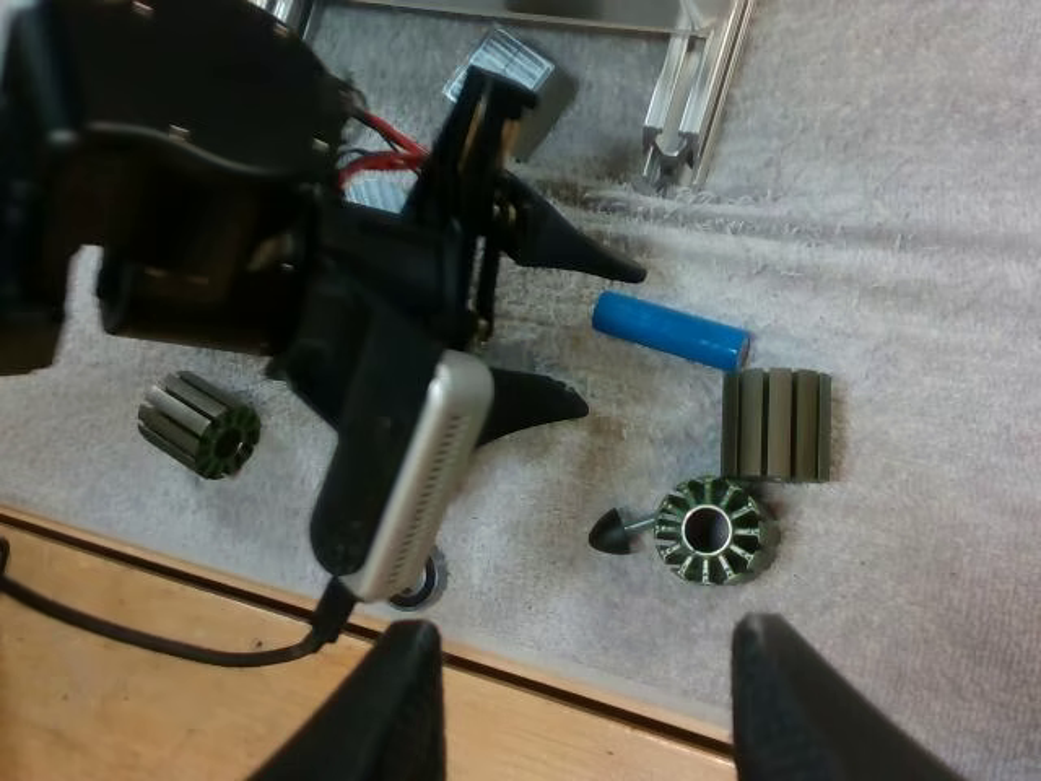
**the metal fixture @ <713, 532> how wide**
It's about 42 mm across.

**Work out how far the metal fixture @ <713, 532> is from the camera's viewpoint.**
Maybe 364 mm.

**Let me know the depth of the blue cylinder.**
I'd say 399 mm.

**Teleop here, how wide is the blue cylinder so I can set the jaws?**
About 17 mm across.

